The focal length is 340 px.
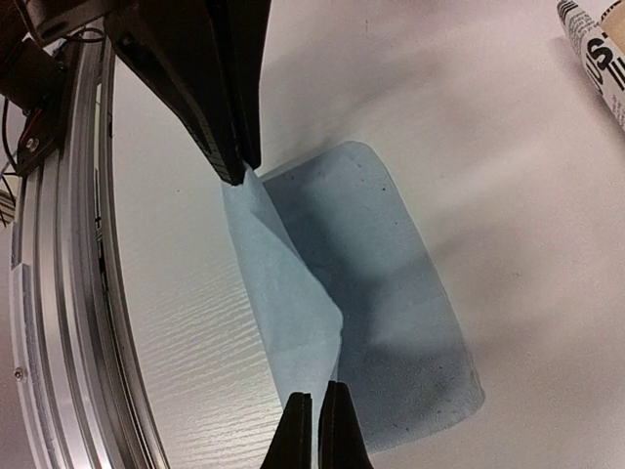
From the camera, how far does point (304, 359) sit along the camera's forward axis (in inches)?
5.52

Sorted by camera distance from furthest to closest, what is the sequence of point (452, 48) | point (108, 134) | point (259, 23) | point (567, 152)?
point (108, 134), point (452, 48), point (567, 152), point (259, 23)

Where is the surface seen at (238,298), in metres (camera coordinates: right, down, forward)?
(-0.032, 0.030, 0.157)

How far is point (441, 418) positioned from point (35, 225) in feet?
0.986

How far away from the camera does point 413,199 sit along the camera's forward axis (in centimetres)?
14.9

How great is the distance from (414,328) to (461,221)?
5.2 cm

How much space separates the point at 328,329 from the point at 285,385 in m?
0.032

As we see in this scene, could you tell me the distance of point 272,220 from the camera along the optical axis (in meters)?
0.164

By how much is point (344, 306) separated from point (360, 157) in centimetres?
7.3

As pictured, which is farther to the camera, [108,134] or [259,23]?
[108,134]

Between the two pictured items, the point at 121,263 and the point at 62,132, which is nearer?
the point at 121,263

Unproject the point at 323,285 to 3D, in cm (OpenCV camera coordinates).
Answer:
(0.8, 2.2, 14.8)

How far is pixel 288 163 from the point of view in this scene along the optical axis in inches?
6.81

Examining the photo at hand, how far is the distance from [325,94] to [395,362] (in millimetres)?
146

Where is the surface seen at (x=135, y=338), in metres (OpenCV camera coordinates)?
(-0.096, 0.058, 0.166)

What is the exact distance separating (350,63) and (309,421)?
0.617ft

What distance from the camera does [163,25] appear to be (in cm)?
7.3

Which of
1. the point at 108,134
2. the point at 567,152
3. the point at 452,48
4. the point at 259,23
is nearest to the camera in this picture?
the point at 259,23

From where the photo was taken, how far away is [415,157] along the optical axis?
0.155m

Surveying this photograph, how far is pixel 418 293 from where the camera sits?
0.136 metres

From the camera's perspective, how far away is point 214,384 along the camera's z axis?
147 mm

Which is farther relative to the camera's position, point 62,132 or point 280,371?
point 62,132

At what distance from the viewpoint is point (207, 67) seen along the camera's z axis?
9.0cm
